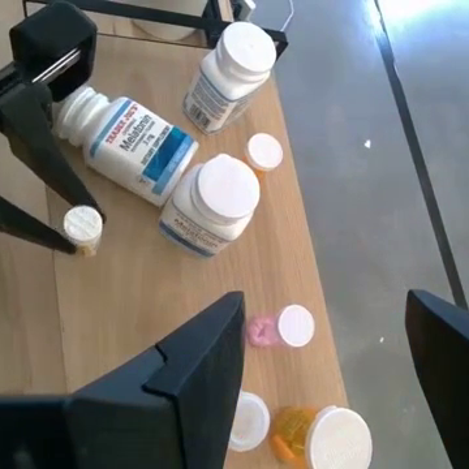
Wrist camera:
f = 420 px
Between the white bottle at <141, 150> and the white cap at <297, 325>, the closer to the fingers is the white cap.
